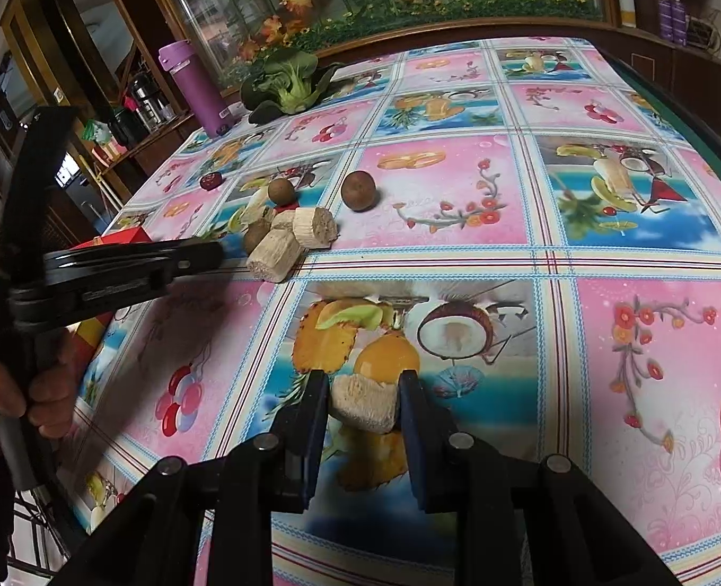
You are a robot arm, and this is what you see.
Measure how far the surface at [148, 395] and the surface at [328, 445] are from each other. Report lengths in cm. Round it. ~13 cm.
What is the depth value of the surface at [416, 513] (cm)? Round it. ~9 cm.
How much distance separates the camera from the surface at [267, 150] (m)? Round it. ~0.35 m.
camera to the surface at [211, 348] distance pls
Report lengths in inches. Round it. ~7 in.
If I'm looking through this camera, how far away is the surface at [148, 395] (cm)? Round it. ~17 cm.
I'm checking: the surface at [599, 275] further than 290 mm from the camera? Nope.
